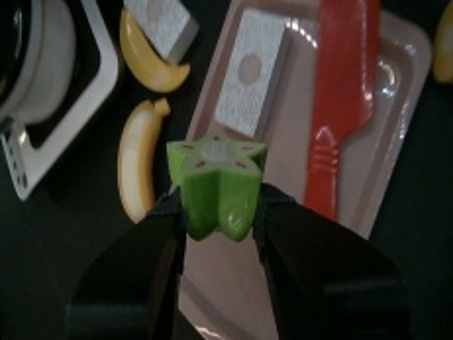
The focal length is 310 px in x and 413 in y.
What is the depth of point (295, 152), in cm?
24.0
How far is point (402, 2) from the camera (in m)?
0.217
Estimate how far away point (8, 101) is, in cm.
26.6
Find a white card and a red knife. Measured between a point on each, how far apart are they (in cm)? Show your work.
White card: pixel (251, 71), depth ≈ 23.8 cm
Red knife: pixel (346, 48), depth ≈ 21.7 cm
Gap across the image ≈ 6.4 cm
Depth gap = 23.8 - 21.7 = 2.1 cm
Distance = sqrt(gap across the image^2 + depth gap^2) = sqrt(6.4^2 + 2.1^2) = 6.7 cm
